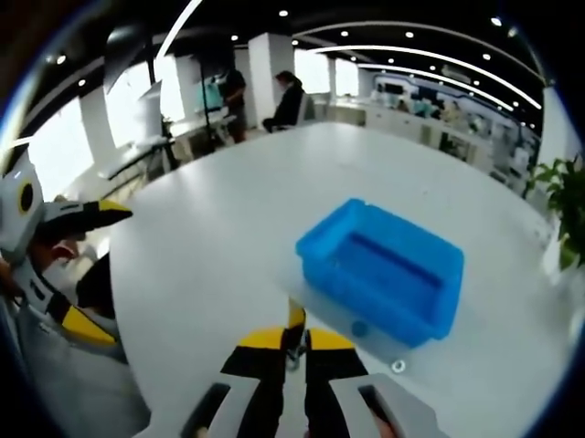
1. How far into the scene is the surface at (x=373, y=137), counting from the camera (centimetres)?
It's about 71.9 cm away.
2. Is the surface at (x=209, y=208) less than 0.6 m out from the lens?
yes
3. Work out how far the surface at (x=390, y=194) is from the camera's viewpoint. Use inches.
That's 13.9 in.
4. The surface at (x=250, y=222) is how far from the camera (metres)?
Around 0.307 m.
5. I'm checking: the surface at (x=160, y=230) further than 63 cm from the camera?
no
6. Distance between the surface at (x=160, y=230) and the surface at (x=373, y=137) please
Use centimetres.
83.5 cm
